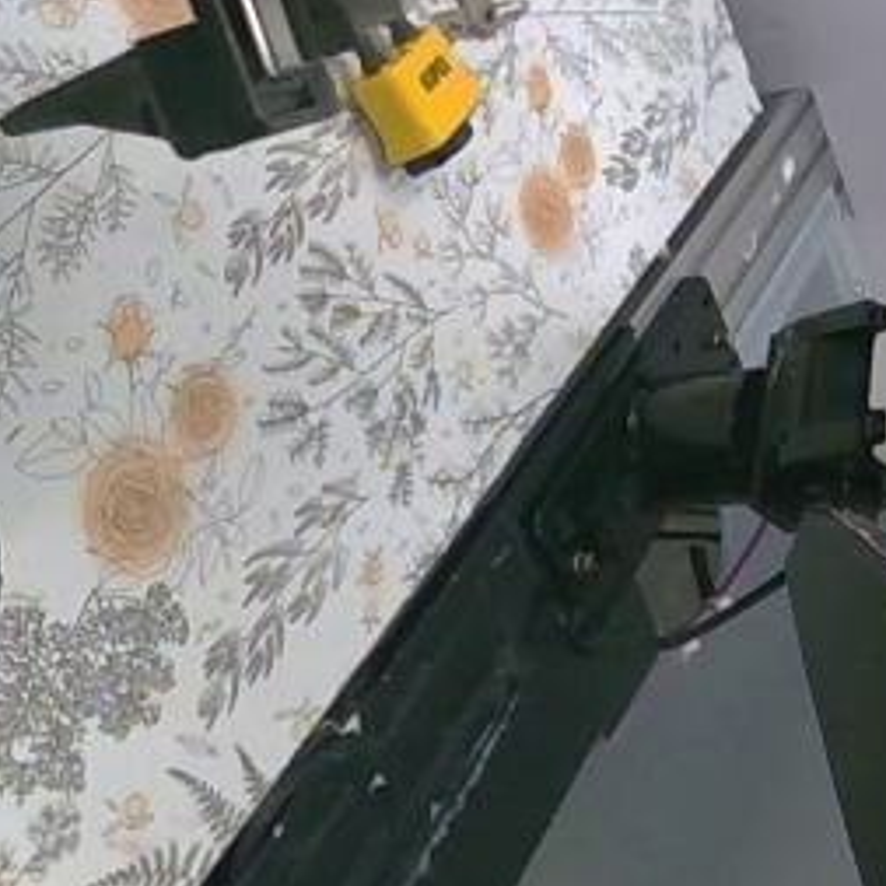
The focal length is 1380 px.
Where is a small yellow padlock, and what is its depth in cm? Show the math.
Position in the image: (421, 99)
Edge pixels: (390, 61), (458, 150)
Span in pixels = sqrt((458 - 390)^2 + (150 - 61)^2) = 112 px
Physical span: about 4.2 cm
Depth = focal length * physical span / span in pixels = 1380 * 4.2 / 112 = 51.8 cm
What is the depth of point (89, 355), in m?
0.417
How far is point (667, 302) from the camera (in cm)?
67.3
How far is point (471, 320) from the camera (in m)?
0.562
